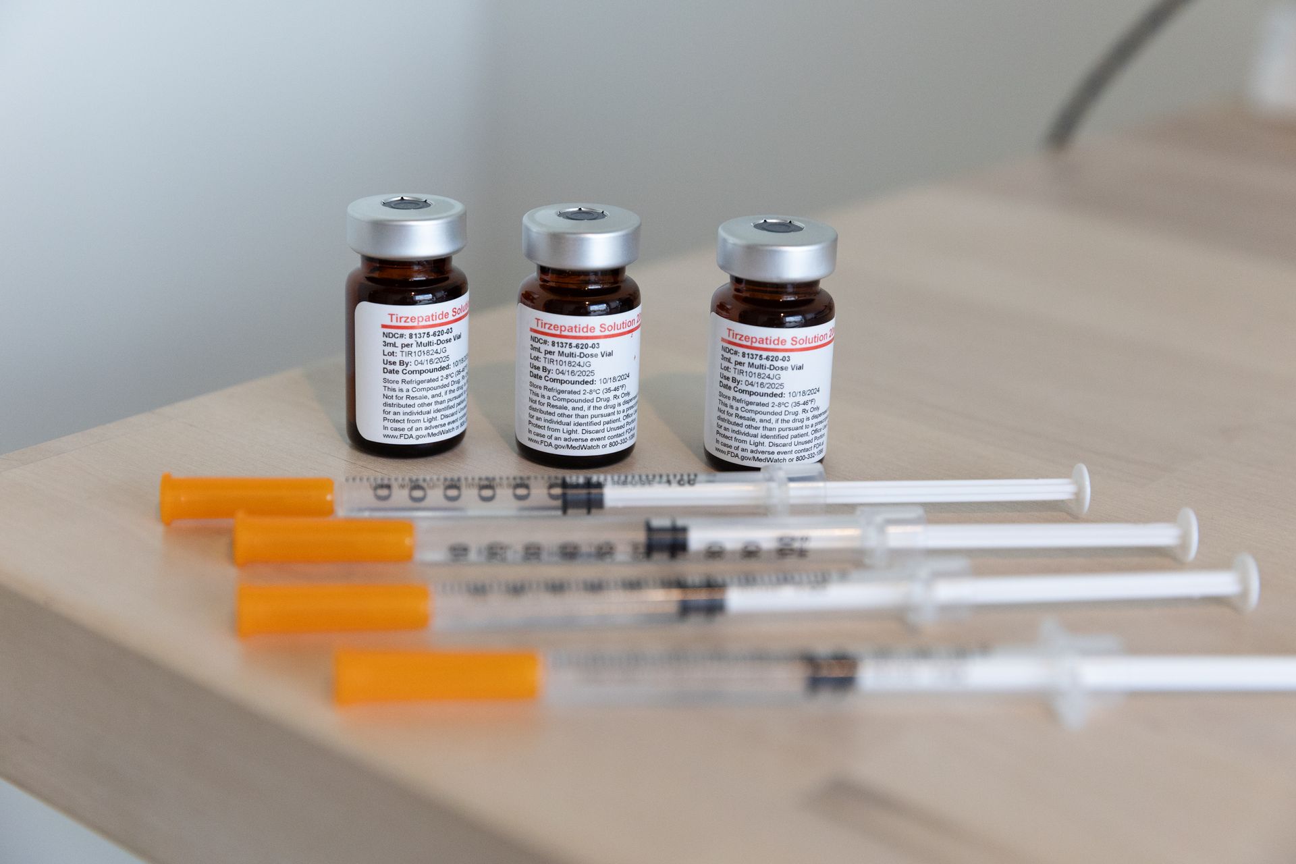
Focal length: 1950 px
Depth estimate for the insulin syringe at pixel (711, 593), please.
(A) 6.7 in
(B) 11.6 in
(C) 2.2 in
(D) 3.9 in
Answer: (B) 11.6 in
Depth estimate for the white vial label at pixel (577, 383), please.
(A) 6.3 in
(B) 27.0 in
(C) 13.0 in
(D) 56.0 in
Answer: (C) 13.0 in
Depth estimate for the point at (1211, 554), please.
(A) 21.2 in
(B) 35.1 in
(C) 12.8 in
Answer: (C) 12.8 in
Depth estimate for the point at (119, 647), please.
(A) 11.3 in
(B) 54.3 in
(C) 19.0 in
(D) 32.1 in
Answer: (A) 11.3 in
